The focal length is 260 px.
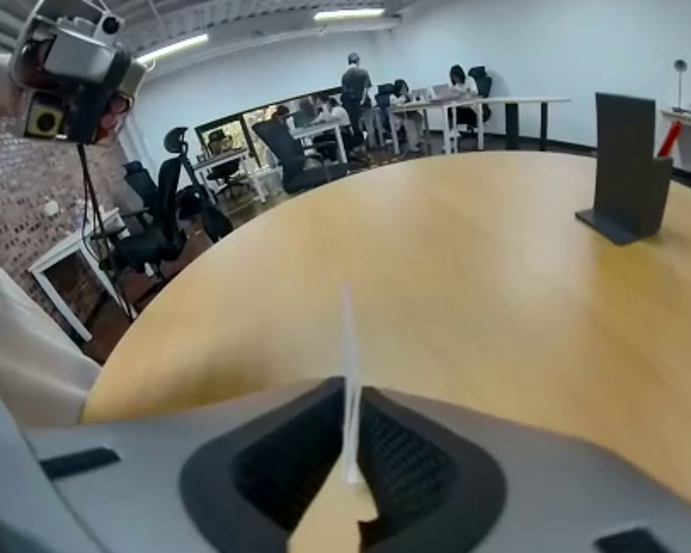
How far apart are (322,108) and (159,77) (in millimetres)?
3341

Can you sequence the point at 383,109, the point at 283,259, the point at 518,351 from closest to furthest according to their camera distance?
the point at 518,351 → the point at 283,259 → the point at 383,109

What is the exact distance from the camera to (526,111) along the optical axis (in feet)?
8.985

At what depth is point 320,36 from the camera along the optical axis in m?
3.845

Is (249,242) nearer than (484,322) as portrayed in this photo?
No

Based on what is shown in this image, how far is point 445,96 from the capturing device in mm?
2746

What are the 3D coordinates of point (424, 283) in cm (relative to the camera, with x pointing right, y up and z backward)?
(7.9, -0.7, -24.9)

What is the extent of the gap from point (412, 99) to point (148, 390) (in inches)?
167.34

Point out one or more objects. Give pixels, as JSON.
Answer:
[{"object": "thin white sheet", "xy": [349, 361]}]

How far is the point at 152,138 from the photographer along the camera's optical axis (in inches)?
148.48

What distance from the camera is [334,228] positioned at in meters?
0.404

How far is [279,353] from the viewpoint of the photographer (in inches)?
8.82

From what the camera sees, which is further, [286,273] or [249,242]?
[249,242]

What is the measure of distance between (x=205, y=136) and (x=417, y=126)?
3953 mm

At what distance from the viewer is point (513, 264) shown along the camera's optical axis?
0.232 metres

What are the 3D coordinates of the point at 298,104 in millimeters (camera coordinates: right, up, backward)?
(-984, 3498, -4534)

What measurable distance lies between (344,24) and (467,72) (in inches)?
96.88

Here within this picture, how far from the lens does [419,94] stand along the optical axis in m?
3.113
